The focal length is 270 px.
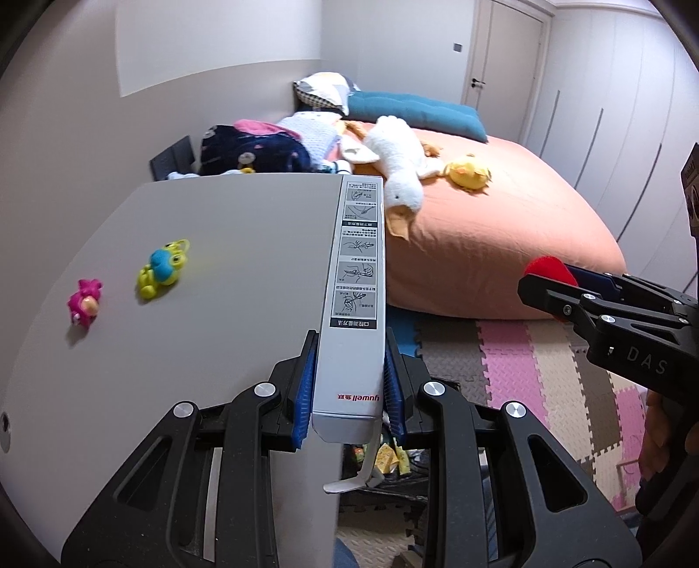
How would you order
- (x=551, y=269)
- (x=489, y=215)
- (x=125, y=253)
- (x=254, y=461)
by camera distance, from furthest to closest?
(x=489, y=215)
(x=125, y=253)
(x=551, y=269)
(x=254, y=461)

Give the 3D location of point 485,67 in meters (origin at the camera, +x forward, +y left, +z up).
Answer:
(2.004, -1.472, 2.331)

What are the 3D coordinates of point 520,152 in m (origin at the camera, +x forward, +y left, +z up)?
(1.650, -1.336, 0.997)

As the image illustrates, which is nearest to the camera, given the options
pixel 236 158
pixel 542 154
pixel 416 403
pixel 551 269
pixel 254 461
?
pixel 254 461

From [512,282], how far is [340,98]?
156.0cm

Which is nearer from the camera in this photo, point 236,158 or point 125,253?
point 125,253

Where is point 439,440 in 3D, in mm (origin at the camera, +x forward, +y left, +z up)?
(58, -23, -42)

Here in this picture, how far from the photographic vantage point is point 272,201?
14.77 inches

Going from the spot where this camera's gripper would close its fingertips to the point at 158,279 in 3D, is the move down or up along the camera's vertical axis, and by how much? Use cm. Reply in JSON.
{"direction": "up", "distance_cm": 3.4}

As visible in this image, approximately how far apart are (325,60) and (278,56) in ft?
4.768

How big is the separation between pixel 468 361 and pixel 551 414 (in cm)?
47.9

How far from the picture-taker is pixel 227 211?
355 mm

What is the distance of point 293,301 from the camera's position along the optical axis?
0.830 feet

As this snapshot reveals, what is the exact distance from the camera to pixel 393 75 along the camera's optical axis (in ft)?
7.227

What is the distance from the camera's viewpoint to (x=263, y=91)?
998mm

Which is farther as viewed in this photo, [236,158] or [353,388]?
[236,158]

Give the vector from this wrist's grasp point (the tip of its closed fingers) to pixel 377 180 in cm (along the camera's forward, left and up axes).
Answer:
(2.7, -1.6, 9.5)

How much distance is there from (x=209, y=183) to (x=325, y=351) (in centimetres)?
45.3

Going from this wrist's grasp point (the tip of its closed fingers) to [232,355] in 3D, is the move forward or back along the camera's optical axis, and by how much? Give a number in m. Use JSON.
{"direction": "forward", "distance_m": 0.078}

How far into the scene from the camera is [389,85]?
7.499 feet

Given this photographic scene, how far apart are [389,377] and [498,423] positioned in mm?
41

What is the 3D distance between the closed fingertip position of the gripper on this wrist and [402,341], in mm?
981

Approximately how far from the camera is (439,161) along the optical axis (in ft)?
3.727

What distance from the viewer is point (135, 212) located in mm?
364

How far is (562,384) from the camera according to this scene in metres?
0.885

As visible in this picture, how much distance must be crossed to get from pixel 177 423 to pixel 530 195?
1493 mm

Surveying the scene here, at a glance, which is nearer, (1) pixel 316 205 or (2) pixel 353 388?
(2) pixel 353 388
